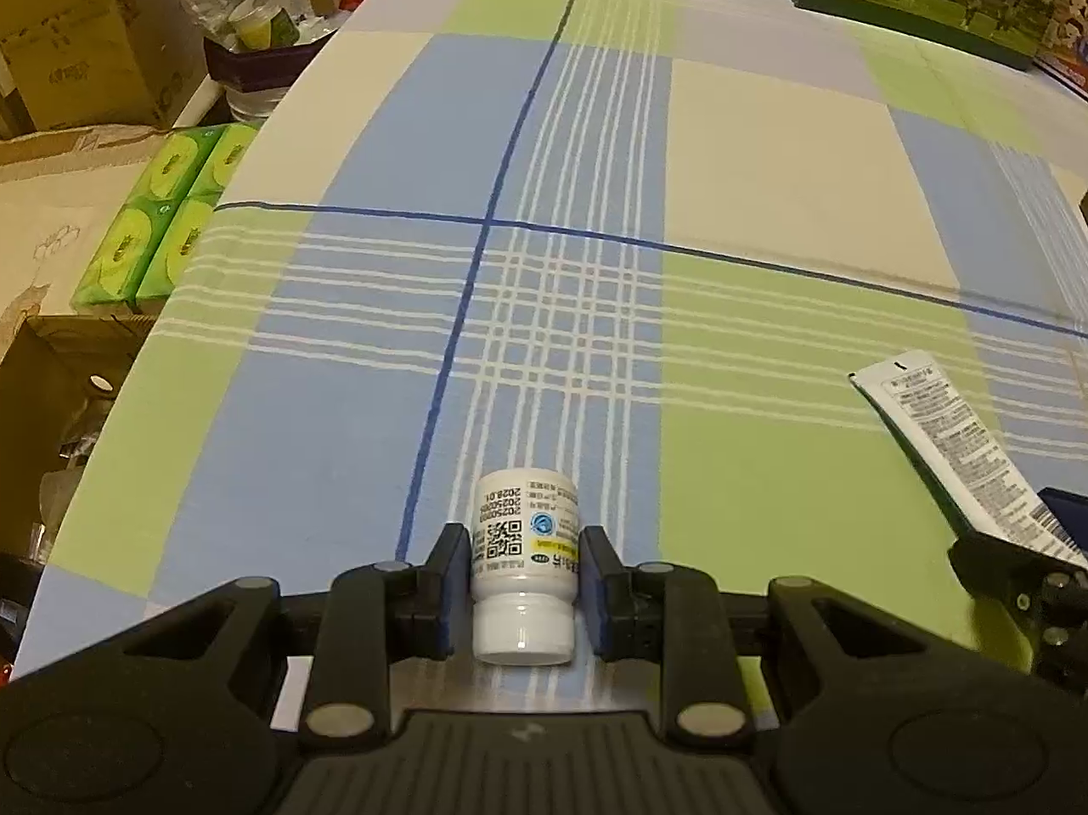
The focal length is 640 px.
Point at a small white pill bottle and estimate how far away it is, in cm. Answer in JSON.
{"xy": [523, 587], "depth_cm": 13.8}
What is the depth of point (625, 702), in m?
0.152
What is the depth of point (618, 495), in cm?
18.8
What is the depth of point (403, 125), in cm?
29.2
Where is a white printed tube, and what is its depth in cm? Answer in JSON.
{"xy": [905, 387], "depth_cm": 21.1}
